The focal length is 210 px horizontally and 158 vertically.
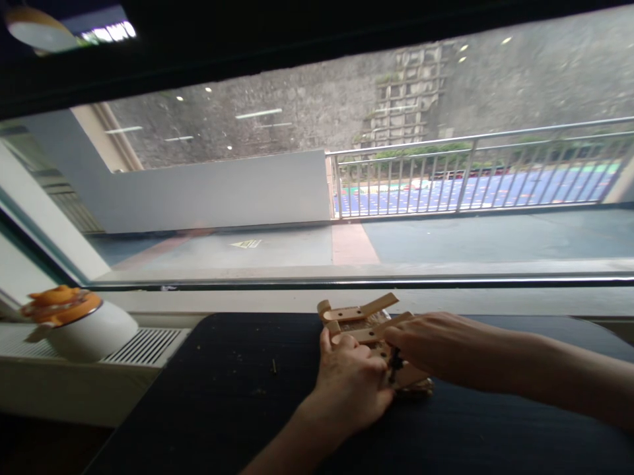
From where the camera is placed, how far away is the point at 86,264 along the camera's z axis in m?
0.729

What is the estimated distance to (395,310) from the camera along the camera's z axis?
47.9 cm

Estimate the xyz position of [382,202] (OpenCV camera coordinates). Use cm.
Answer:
(88.0, -62.5, 285.4)

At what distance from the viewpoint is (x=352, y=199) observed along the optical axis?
2.851 meters

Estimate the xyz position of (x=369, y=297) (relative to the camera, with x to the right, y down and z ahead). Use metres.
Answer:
(0.134, 0.206, 0.547)

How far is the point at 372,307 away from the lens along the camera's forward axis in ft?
1.350

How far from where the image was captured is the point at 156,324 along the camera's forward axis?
48.1cm

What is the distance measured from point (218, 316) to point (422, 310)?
1.561ft

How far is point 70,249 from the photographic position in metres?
0.698

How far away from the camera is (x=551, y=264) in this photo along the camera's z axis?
622 mm

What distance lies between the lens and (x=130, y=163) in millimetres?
2738

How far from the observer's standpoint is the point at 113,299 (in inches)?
23.63

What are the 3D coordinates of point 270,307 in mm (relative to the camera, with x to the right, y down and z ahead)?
(-117, 234, 514)

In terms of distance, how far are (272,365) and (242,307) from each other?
0.659 feet

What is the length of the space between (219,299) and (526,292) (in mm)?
745
